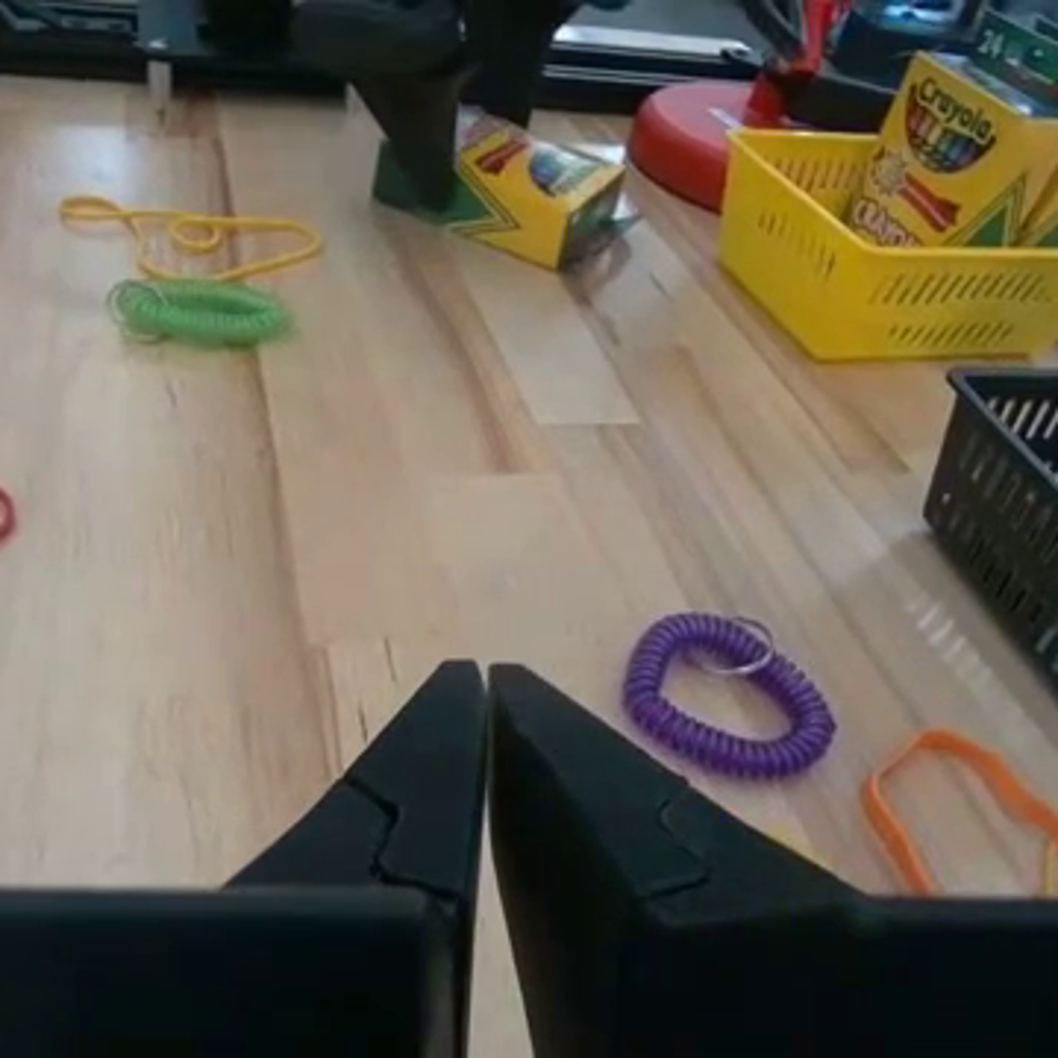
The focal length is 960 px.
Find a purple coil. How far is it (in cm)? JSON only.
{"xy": [692, 633], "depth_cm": 26.2}
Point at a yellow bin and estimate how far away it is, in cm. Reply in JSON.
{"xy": [874, 304], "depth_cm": 37.2}
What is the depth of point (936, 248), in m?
0.356
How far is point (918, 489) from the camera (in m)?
0.342
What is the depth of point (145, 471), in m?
0.290
